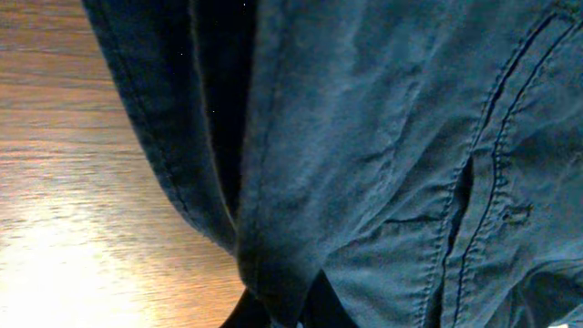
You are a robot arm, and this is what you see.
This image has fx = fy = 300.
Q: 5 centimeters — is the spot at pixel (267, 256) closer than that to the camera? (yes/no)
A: No
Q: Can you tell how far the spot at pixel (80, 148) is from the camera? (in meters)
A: 0.109 meters
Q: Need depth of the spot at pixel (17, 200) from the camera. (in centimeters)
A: 11.3 centimeters
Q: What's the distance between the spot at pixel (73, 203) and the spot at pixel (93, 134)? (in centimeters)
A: 3.3 centimeters
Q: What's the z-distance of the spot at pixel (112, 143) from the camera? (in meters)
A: 0.111 meters
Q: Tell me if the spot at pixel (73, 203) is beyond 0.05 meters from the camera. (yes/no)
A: Yes
